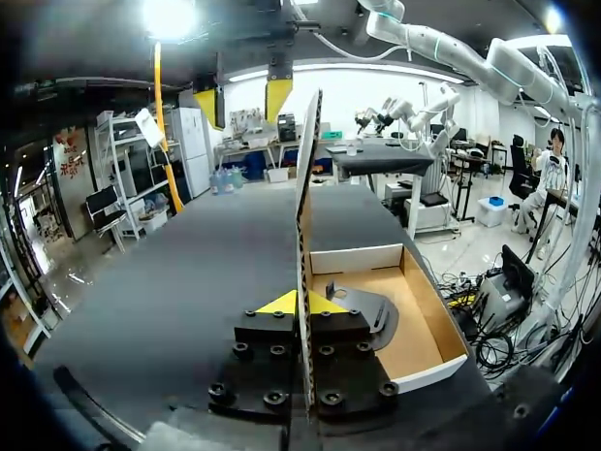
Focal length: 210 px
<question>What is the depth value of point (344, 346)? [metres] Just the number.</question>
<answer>0.07</answer>
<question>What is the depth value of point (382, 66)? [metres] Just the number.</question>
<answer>3.52</answer>
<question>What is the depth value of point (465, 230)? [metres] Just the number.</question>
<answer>1.66</answer>
